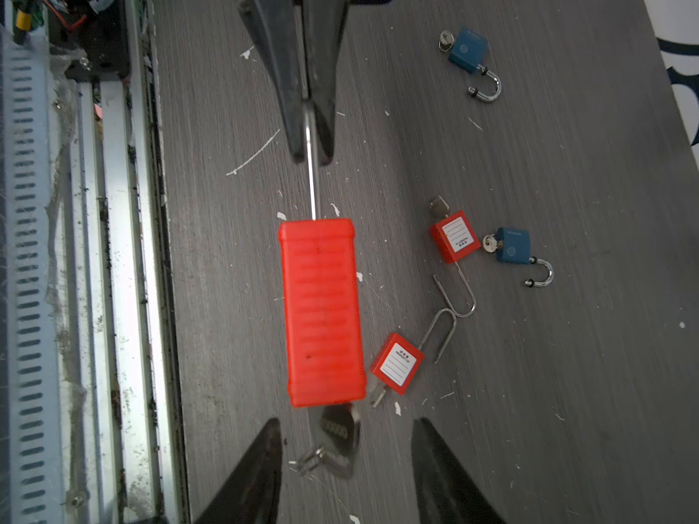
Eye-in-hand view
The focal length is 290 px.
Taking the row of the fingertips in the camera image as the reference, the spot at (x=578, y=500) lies below it.
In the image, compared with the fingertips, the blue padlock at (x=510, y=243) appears higher.
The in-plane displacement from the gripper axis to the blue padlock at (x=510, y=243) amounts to 19.1 centimeters right and 4.7 centimeters down.
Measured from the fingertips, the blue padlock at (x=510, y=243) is 32.1 centimeters away.
